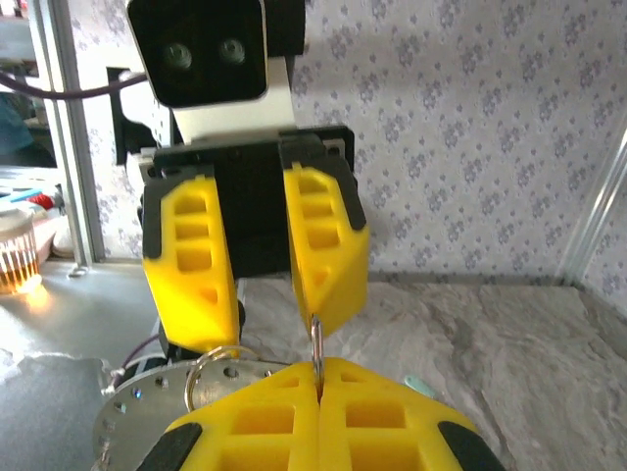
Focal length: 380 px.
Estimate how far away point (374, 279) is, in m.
0.823
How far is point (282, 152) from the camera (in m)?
0.154
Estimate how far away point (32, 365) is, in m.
0.485
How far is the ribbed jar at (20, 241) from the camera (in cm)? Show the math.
True size ≈ 13.4 cm
Edges: (20, 210), (20, 291)
Size in pixels = 291 - 210 = 81 px
Distance = focal length × true size / size in pixels = 380 × 13.4 / 81 = 62.9 cm
